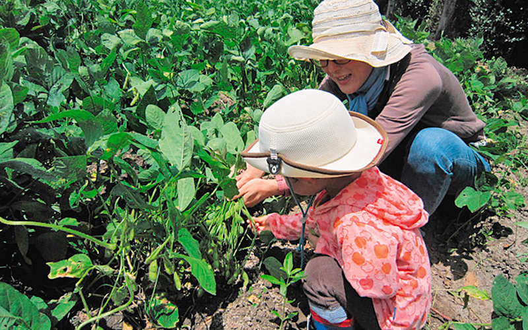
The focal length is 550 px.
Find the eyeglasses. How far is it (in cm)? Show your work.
Location: (327, 61)
Opposite edges: (310, 61), (351, 60)
Size in pixels = √((351 − 310)² + (61 − 60)²) = 41 px
Real size ≈ 11.5 cm
Distance from the camera = focal length × real size / size in pixels = 550 × 11.5 / 41 = 154.3 cm
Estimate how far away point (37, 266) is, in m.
1.231
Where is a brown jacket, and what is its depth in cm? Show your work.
Location: (421, 99)
Opposite edges: (325, 78), (484, 123)
Size in pixels = √((484 − 325)² + (123 − 78)²) = 165 px
Real size ≈ 45.1 cm
Distance from the camera = focal length × real size / size in pixels = 550 × 45.1 / 165 = 150.3 cm
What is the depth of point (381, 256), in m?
1.122
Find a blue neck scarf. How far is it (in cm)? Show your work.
Location: (368, 92)
Opposite edges: (354, 111), (386, 66)
Size in pixels = √((386 − 354)² + (111 − 66)²) = 55 px
Real size ≈ 15.5 cm
Distance from the camera = focal length × real size / size in pixels = 550 × 15.5 / 55 = 155.0 cm
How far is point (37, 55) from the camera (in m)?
1.263
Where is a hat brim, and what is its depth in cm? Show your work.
Location: (340, 167)
Opposite edges: (250, 164), (387, 142)
Size in pixels = √((387 − 250)² + (164 − 142)²) = 139 px
Real size ≈ 29.8 cm
Distance from the camera = focal length × real size / size in pixels = 550 × 29.8 / 139 = 117.9 cm
